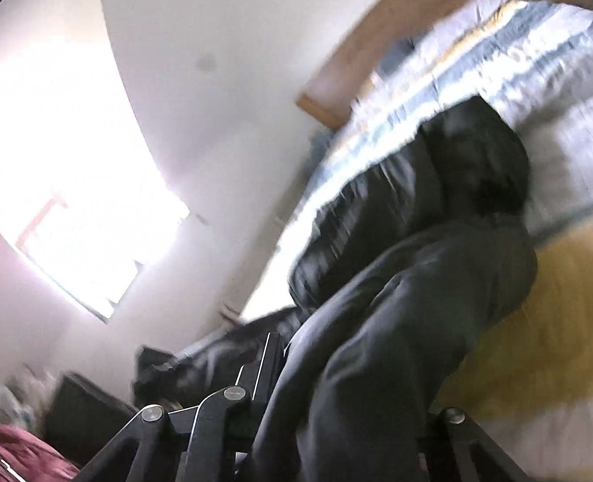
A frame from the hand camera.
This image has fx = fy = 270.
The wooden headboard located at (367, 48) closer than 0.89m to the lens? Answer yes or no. no
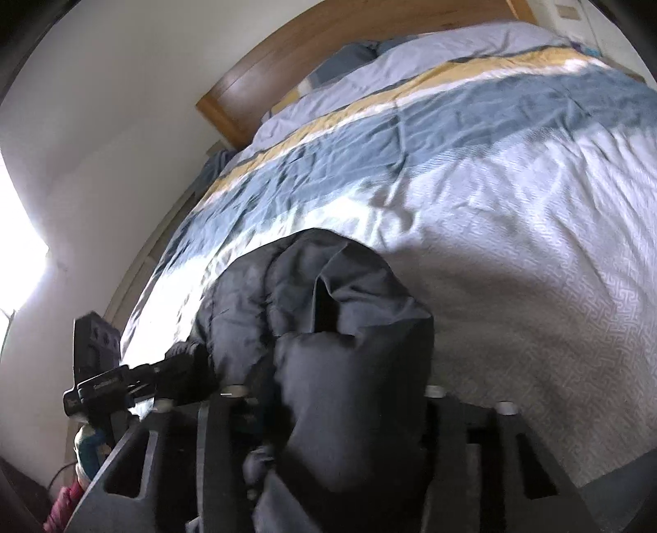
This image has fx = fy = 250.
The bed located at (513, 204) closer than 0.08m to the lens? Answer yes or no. no
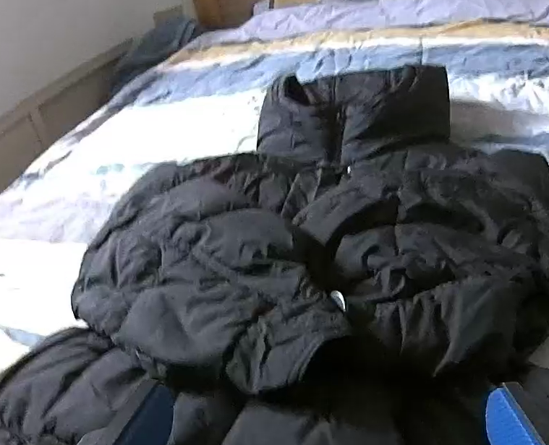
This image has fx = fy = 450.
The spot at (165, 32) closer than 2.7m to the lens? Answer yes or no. yes
